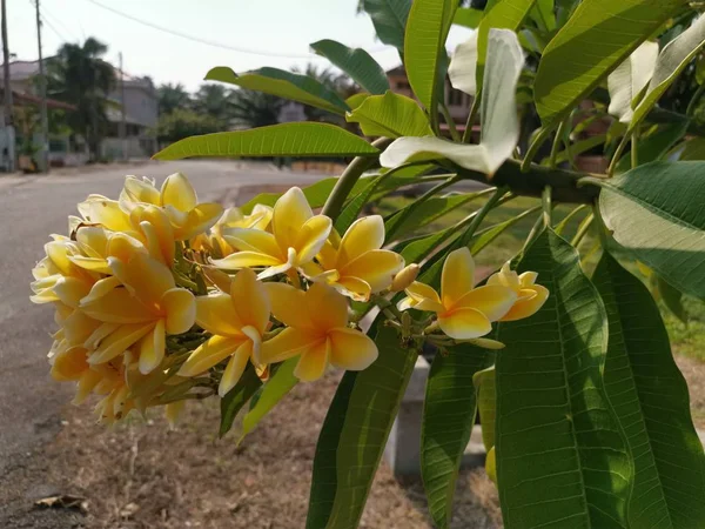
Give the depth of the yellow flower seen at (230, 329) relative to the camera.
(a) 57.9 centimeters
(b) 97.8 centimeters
(a)
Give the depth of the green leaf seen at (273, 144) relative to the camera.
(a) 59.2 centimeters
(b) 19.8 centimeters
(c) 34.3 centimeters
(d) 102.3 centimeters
(a)
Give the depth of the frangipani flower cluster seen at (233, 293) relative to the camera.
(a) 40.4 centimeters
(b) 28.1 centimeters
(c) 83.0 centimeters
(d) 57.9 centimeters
(d)
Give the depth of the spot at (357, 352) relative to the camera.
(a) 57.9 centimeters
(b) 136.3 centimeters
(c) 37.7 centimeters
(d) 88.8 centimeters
(a)
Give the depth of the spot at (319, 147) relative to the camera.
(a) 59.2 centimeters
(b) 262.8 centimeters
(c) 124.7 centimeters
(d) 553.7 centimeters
(a)
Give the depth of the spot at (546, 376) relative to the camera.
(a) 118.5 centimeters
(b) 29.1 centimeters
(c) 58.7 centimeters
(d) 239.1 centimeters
(c)
